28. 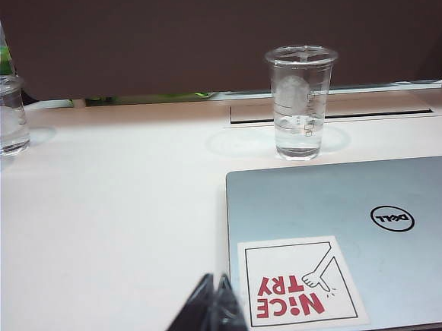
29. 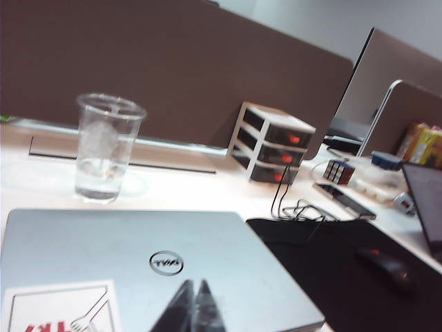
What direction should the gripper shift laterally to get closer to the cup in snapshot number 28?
Right.
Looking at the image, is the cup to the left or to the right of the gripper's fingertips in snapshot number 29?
Left.
